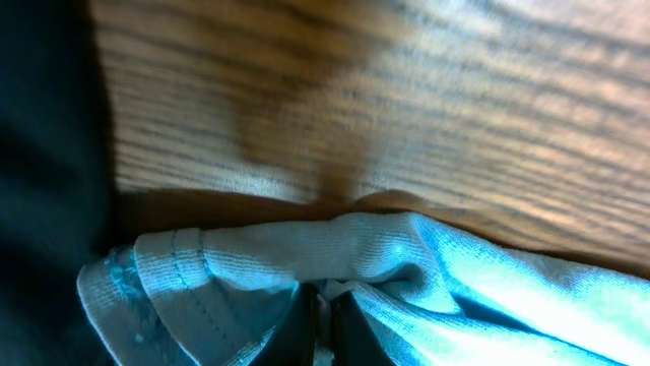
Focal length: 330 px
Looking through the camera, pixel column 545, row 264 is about 3.5 inches away.
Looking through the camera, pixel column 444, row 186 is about 3.2 inches away.
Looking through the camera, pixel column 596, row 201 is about 3.3 inches away.
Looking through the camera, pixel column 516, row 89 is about 2.6 inches away.
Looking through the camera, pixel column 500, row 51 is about 2.4 inches away.
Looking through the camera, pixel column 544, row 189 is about 3.2 inches away.
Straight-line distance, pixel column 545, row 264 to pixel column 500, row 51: 2.4 inches.
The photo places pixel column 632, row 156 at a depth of 2.9 inches.
